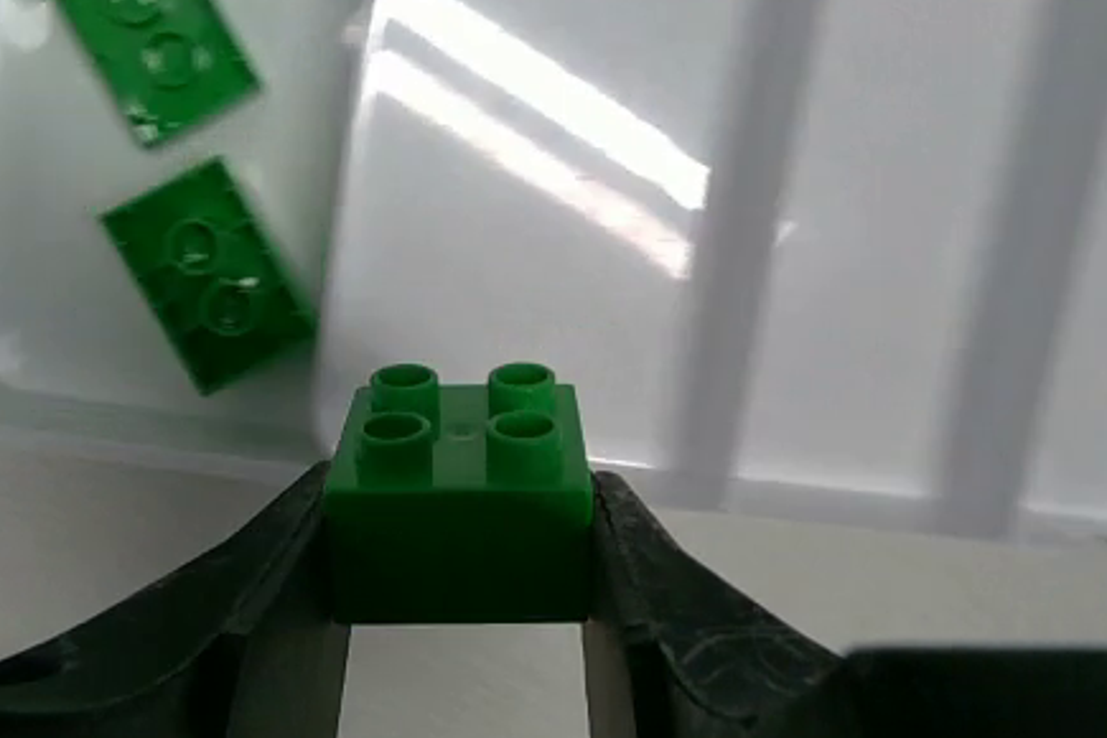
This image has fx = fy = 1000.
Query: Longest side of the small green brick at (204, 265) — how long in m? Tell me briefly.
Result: I'd put the small green brick at (204, 265) at 0.05 m.
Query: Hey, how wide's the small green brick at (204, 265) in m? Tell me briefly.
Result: 0.03 m
